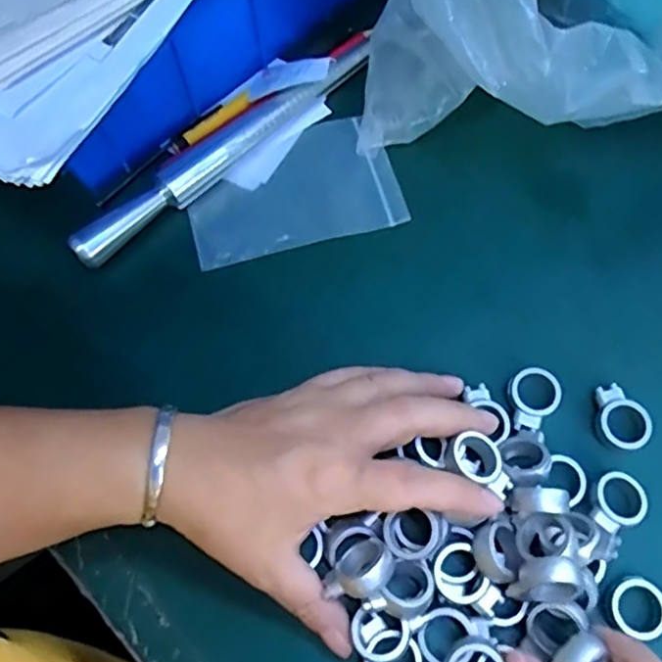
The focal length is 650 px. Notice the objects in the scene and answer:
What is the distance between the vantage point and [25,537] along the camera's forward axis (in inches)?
11.36

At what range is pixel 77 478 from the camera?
27.6 centimetres

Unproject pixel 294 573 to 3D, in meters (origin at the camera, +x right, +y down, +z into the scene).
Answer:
(-0.016, 0.107, 0.287)

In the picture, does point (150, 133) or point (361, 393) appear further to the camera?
point (150, 133)

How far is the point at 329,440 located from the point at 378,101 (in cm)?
21.8

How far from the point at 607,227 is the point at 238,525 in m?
0.26

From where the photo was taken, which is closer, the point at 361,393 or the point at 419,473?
the point at 419,473

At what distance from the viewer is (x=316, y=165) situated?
1.274ft

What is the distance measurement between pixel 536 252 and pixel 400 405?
0.443 feet

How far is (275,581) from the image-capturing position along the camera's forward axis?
0.29m

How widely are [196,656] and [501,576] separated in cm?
14.5

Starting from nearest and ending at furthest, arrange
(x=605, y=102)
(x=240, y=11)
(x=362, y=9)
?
(x=605, y=102) < (x=240, y=11) < (x=362, y=9)

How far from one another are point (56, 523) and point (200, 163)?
207mm

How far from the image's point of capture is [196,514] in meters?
0.28

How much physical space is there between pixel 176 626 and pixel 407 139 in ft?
0.96

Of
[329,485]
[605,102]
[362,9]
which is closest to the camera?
[329,485]

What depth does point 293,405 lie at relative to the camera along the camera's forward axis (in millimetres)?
312

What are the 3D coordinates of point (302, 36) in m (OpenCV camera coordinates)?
(-0.019, -0.191, 0.419)

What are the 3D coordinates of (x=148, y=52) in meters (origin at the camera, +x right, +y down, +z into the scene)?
(-0.084, -0.128, 0.298)

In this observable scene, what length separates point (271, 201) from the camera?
384 mm

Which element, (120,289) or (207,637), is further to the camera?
(120,289)

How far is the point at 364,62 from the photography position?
405 millimetres

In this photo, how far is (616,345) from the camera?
13.96 inches
